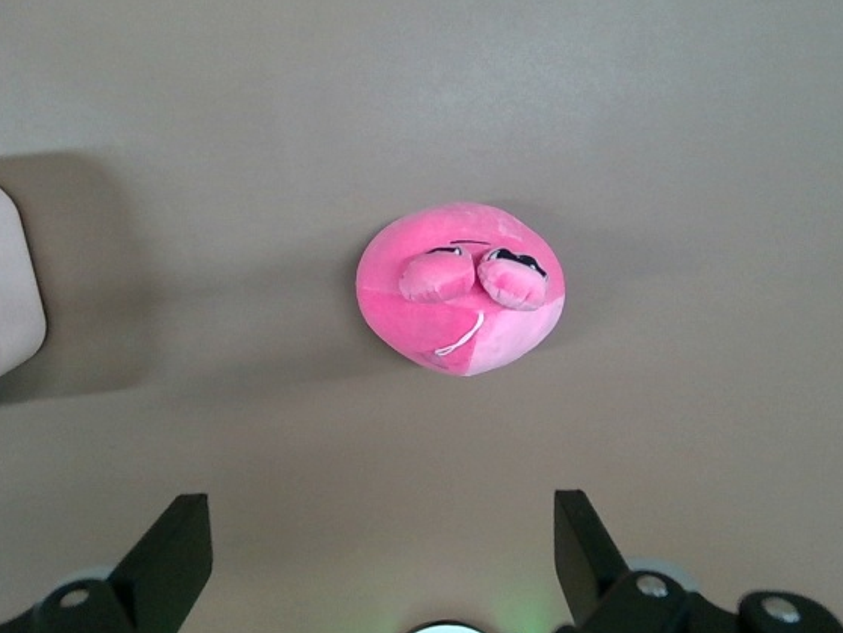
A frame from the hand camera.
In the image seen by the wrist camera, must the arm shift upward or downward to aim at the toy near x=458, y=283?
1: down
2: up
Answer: 2: up
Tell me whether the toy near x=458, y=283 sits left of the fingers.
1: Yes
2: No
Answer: 2: No
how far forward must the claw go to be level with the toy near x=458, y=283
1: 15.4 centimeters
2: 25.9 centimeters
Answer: 2: 25.9 centimeters
